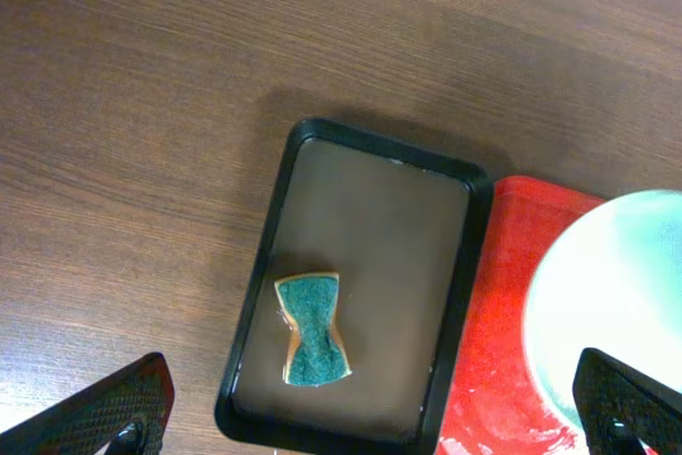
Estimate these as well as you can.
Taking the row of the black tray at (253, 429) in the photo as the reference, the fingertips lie above it.
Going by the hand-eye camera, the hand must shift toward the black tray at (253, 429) down.
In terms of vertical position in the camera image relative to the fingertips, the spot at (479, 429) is further down.
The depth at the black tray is 0.340 metres.
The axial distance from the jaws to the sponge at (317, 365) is 0.187 metres.
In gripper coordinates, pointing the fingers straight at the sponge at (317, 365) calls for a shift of 0.049 metres to the left and 0.183 metres down.
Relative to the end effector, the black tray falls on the left.
